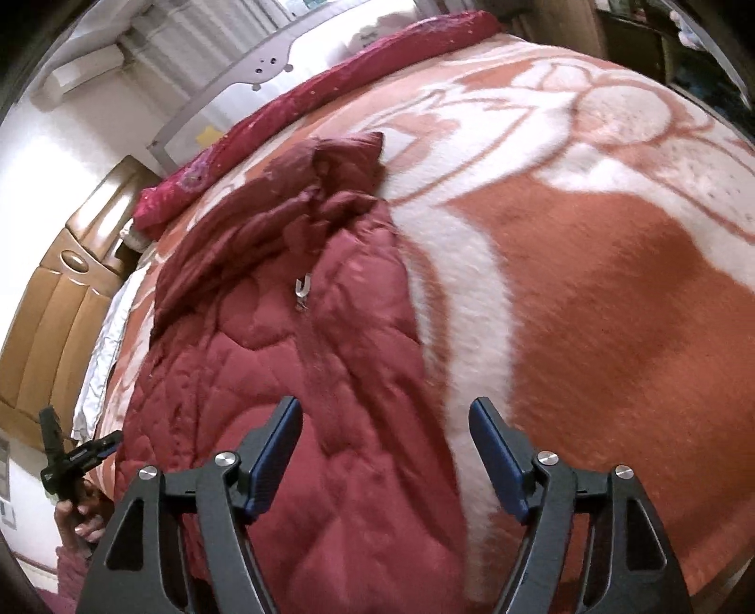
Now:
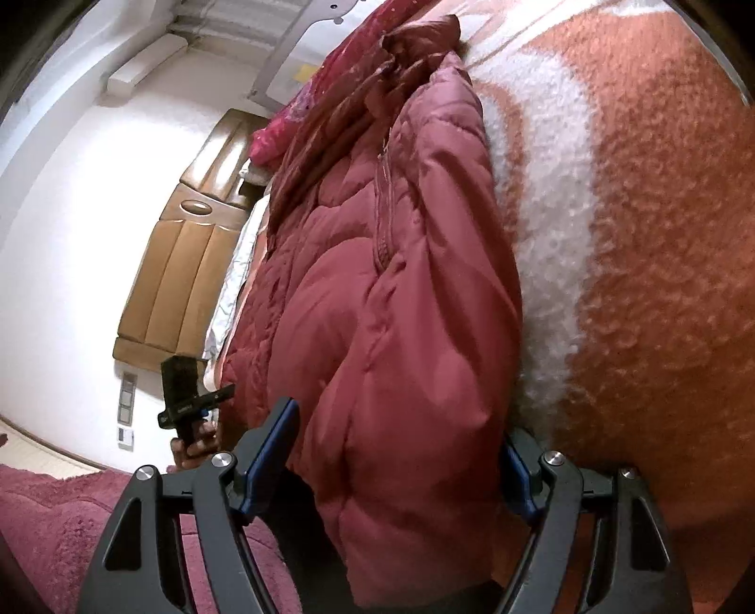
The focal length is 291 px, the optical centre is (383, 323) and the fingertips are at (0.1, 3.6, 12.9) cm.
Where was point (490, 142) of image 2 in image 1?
[417, 328]
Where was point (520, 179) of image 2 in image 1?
[445, 378]
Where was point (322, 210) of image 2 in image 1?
[231, 345]
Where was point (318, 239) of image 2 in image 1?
[237, 389]
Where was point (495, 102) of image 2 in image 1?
[419, 272]
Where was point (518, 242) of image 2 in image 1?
[448, 436]
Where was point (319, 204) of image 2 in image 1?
[222, 331]
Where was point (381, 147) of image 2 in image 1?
[295, 291]
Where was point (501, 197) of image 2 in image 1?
[428, 391]
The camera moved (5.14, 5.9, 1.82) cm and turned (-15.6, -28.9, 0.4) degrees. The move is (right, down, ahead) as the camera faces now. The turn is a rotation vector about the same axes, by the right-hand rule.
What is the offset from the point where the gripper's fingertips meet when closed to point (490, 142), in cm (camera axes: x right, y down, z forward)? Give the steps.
Same point in image 1: (417, 328)
Lens distortion: too large to triangulate
Estimated depth ~ 13.9 cm
Right of the camera ~ 6.3 cm
Down from the camera ~ -10.7 cm
Offset = (right, down, depth) - fingertips = (6.3, -10.7, 13.9) - (0.1, 3.6, 12.9) = (6.2, -14.3, 1.0) cm
If I closed now, would that point be between the fingertips? no
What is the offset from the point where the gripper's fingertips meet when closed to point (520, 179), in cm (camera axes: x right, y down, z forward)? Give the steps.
Same point in image 1: (445, 378)
Lens distortion: too large to triangulate
Estimated depth ~ 11.5 cm
Right of the camera ~ 6.5 cm
Down from the camera ~ -6.9 cm
Offset = (right, down, depth) - fingertips = (6.5, -6.9, 11.5) - (0.1, 3.6, 12.9) = (6.4, -10.5, -1.4) cm
If I closed now, would that point be between the fingertips? no
